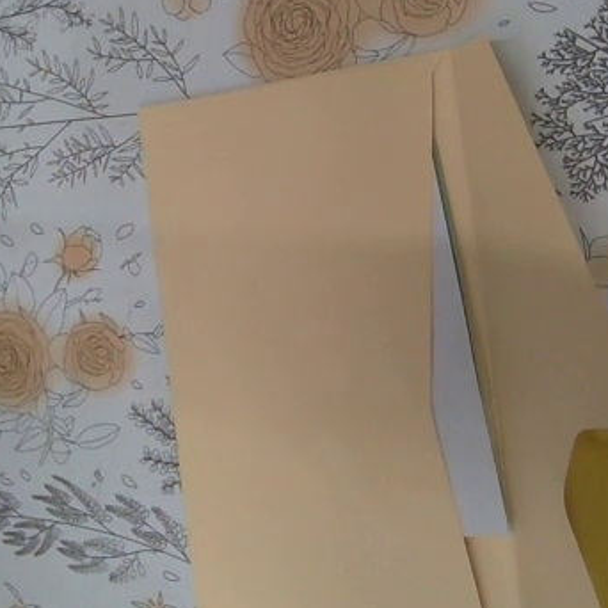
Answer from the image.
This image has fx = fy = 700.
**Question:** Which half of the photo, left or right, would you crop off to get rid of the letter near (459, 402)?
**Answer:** Right

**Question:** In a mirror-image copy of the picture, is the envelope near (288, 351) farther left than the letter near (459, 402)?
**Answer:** No

